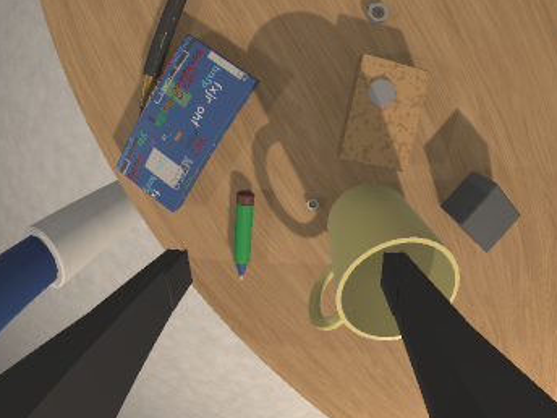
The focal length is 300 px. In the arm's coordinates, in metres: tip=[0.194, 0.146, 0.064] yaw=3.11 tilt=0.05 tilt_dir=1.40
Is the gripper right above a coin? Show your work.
Coin: at (381, 93)
Spot straight below the gripper: (299, 170)
Gap right in the image: about 0.062 m
Gap up in the image: about 0.066 m
Image right, in the arm's axes = (cos(yaw), sin(yaw)) = (cos(3.11), sin(3.11)) = (-1.000, 0.032)
Image up, in the arm's axes = (-sin(yaw), cos(yaw)) = (-0.032, -1.000)
Move = gap right * image right + gap up * image up = 0.062 * (-1.000, 0.032) + 0.066 * (-0.032, -1.000) = (-0.064, -0.064) m
Target = tip + move = (0.194, 0.146) + (-0.064, -0.064) = (0.130, 0.082) m
Distance to move = sqrt((-0.064)^2 + (-0.064)^2) = 0.091 m
Lined up (within 0.02 m)? 0.091 >= 0.02, so no
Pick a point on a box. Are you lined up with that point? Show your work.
Box: at (379, 123)
Spot straight below the gripper: (299, 170)
Gap right in the image: about 0.062 m
Gap up in the image: about 0.043 m
Image right, in the arm's axes = (cos(yaw), sin(yaw)) = (cos(3.11), sin(3.11)) = (-1.000, 0.032)
Image up, in the arm's axes = (-sin(yaw), cos(yaw)) = (-0.032, -1.000)
Move = gap right * image right + gap up * image up = 0.062 * (-1.000, 0.032) + 0.043 * (-0.032, -1.000) = (-0.063, -0.041) m
Target = tip + move = (0.194, 0.146) + (-0.063, -0.041) = (0.131, 0.105) m
Distance to move = sqrt((-0.063)^2 + (-0.041)^2) = 0.075 m
Lined up (within 0.02 m)? 0.075 >= 0.02, so no
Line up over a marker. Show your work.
Marker: at (243, 230)
Spot straight below the gripper: (299, 170)
Gap right in the image: about -0.049 m
Gap up in the image: about -0.052 m
Image right, in the arm's axes = (cos(yaw), sin(yaw)) = (cos(3.11), sin(3.11)) = (-1.000, 0.032)
Image up, in the arm's axes = (-sin(yaw), cos(yaw)) = (-0.032, -1.000)
Move = gap right * image right + gap up * image up = -0.049 * (-1.000, 0.032) + (-0.052) * (-0.032, -1.000) = (0.051, 0.050) m
Target = tip + move = (0.194, 0.146) + (0.051, 0.050) = (0.245, 0.196) m
Distance to move = sqrt(0.051^2 + 0.050^2) = 0.071 m
Lined up before moving (within 0.02 m)? 0.071 >= 0.02, so no
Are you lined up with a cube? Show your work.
Cube: at (481, 209)
Spot straight below the gripper: (299, 170)
Gap right in the image: about 0.151 m
Gap up in the image: about -0.022 m
Image right, in the arm's axes = (cos(yaw), sin(yaw)) = (cos(3.11), sin(3.11)) = (-1.000, 0.032)
Image up, in the arm's axes = (-sin(yaw), cos(yaw)) = (-0.032, -1.000)
Move = gap right * image right + gap up * image up = 0.151 * (-1.000, 0.032) + (-0.022) * (-0.032, -1.000) = (-0.150, 0.027) m
Target = tip + move = (0.194, 0.146) + (-0.150, 0.027) = (0.044, 0.173) m
Distance to move = sqrt((-0.150)^2 + 0.027^2) = 0.152 m
Lined up (within 0.02 m)? 0.152 >= 0.02, so no
